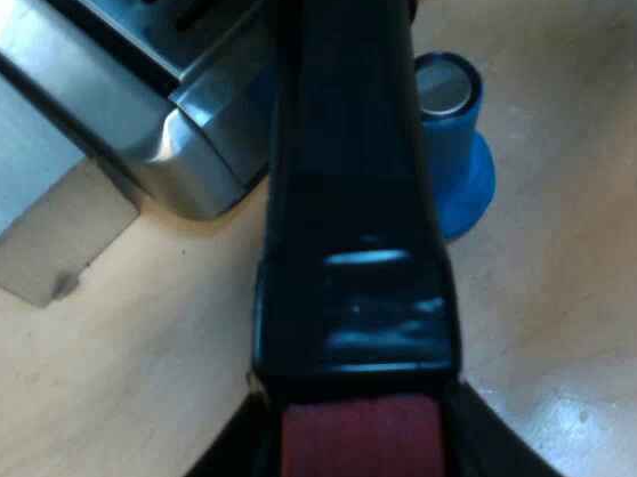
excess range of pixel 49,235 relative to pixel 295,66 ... 13.2 cm
